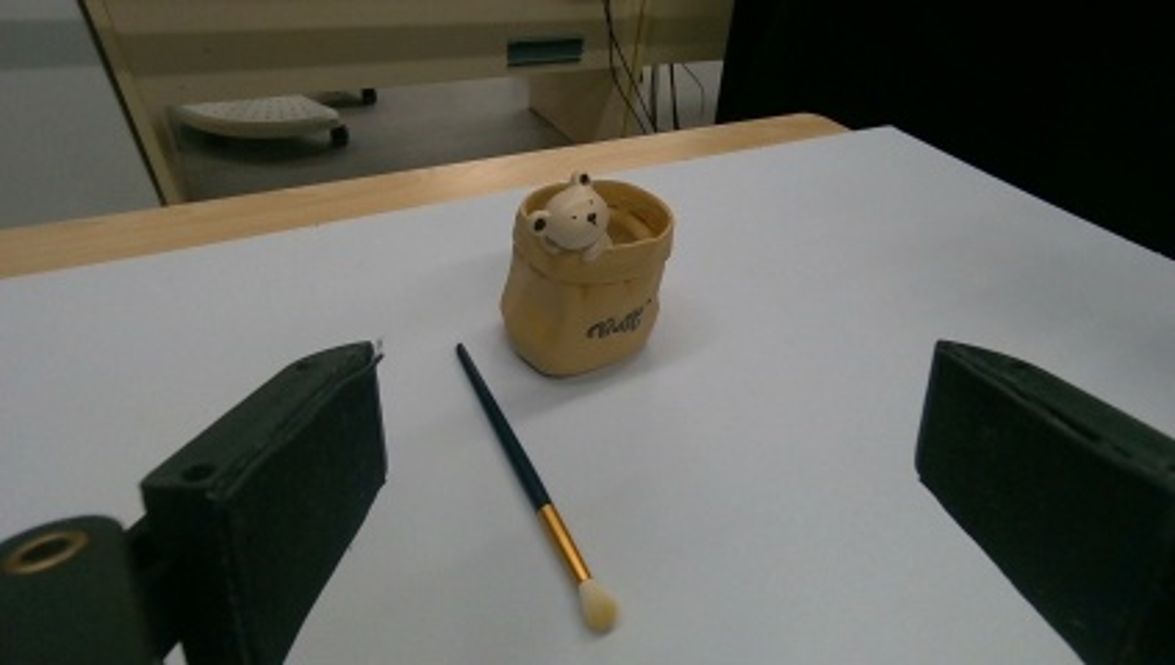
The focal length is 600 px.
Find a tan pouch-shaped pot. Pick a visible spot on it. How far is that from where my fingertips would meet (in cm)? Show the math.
Where the fingertips would meet: pixel (639, 372), depth: about 11.4 cm
Tan pouch-shaped pot: pixel (580, 306), depth: about 28.2 cm
Forward = object depth - fingertip depth = 28.2 - 11.4 = 16.8 cm
Right of the fingertips: about -1.3 cm
Down from the fingertips: about -2.0 cm
Total distance = sqrt(forward^2 + right^2 + down^2) = sqrt(16.8^2 + (-1.3)^2 + (-2.0)^2) = 17.0 cm
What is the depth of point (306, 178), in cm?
165.8
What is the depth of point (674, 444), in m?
0.286
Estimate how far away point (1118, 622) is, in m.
0.064
